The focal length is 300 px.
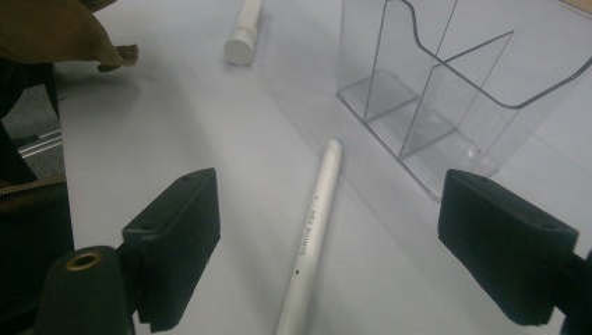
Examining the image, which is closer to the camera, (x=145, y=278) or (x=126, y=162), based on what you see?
(x=145, y=278)

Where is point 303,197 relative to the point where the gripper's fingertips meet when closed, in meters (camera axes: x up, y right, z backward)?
(-0.014, -0.004, -0.091)

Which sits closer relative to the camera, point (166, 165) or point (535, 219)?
point (535, 219)

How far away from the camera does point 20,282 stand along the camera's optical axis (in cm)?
19.4

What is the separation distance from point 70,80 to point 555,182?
0.40 meters

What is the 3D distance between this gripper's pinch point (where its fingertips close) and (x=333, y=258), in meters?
0.08

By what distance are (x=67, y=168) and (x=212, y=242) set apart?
0.653ft

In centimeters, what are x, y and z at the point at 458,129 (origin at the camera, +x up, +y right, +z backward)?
(1.9, 8.2, -15.3)

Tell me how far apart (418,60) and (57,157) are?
1538 mm

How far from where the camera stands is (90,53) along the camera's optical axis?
0.23 metres

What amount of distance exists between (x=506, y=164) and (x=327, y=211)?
0.443ft

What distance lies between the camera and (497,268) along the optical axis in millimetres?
72

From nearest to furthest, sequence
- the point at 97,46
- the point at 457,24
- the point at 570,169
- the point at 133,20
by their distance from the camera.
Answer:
the point at 457,24, the point at 570,169, the point at 97,46, the point at 133,20

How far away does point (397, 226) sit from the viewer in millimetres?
189

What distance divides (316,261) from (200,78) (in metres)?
0.20

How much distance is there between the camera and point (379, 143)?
0.23 m

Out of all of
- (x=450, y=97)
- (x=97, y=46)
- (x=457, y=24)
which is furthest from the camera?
(x=97, y=46)

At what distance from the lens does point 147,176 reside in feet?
0.71

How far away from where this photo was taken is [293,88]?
266 millimetres

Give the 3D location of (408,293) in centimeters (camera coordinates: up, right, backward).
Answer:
(-7.0, 6.2, -16.6)

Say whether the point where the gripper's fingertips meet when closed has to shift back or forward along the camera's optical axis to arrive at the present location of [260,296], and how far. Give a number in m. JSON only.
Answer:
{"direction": "forward", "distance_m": 0.056}

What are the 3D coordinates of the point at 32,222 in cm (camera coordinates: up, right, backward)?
(-4.5, -21.5, -24.6)

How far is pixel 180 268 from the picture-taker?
0.07 metres

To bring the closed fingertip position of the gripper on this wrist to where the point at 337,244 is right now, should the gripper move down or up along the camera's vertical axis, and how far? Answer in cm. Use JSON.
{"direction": "down", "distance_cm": 4.0}

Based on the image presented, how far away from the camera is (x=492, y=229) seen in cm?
7.3

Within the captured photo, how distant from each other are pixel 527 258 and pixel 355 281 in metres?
0.12

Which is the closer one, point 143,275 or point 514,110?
point 143,275
